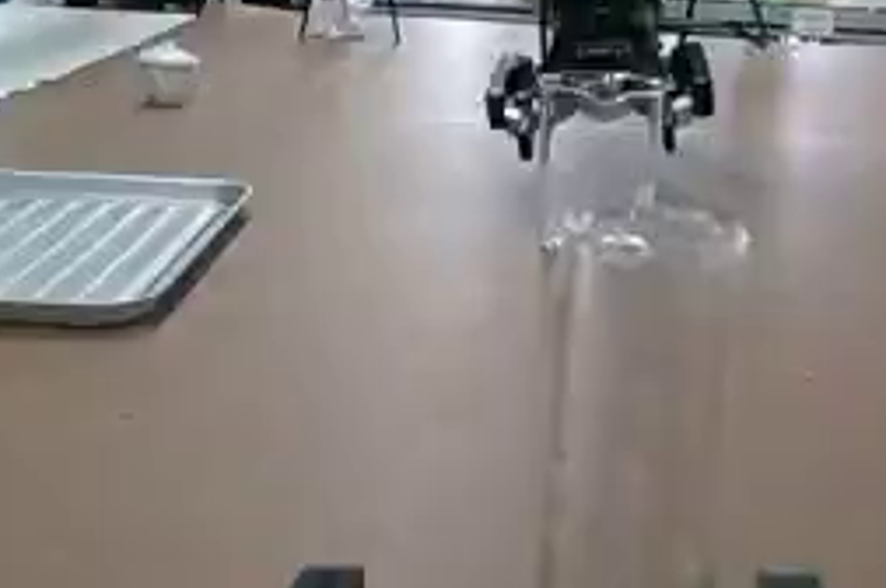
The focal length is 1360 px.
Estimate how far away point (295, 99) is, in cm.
122.3
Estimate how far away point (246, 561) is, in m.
0.420
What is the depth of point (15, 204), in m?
0.796
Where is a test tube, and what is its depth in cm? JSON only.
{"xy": [642, 267], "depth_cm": 13.0}
